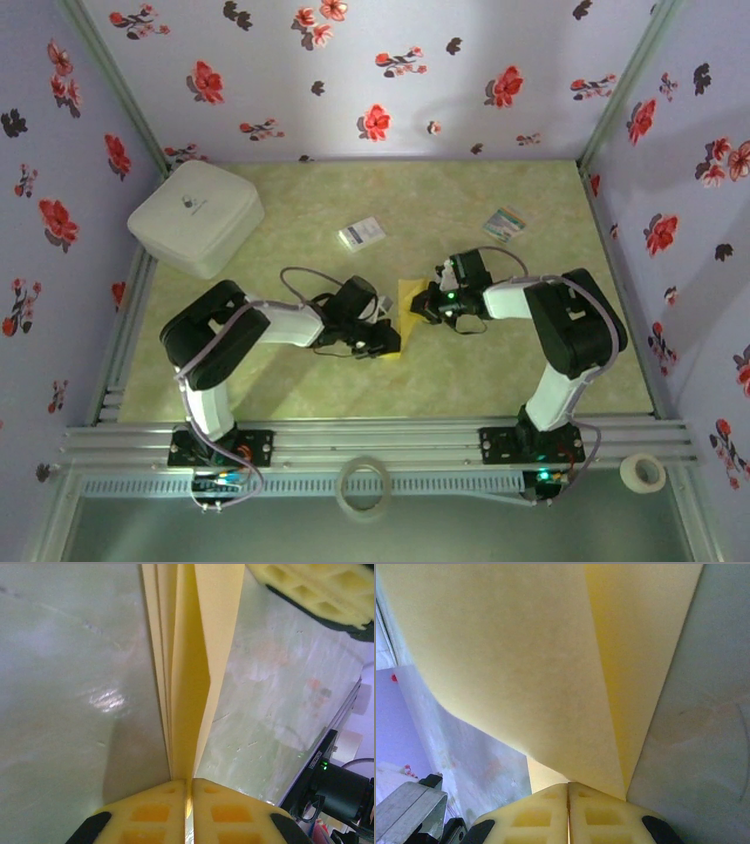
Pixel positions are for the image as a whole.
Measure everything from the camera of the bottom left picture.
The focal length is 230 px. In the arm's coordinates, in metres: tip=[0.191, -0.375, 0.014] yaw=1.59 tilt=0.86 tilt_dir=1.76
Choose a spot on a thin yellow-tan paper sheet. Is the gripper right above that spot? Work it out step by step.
Thin yellow-tan paper sheet: pixel (192, 669)
Where the gripper would land: (189, 775)
Offset right in the picture: about -0.003 m
Offset up in the picture: about 0.046 m
Picture right, in the arm's axes = (cos(yaw), sin(yaw)) = (cos(1.59), sin(1.59)) = (-0.019, 1.000)
Picture up, in the arm's axes = (-sin(yaw), cos(yaw)) = (-1.000, -0.019)
Move = offset right * picture right + offset up * picture up = -0.003 * (-0.019, 1.000) + 0.046 * (-1.000, -0.019) = (-0.046, -0.004) m
Goal = tip + move = (0.191, -0.375) + (-0.046, -0.004) = (0.145, -0.379) m
Length of the move = sqrt((-0.046)^2 + (-0.004)^2) = 0.046 m
Lined up (within 0.02 m)? 0.046 >= 0.02, so no
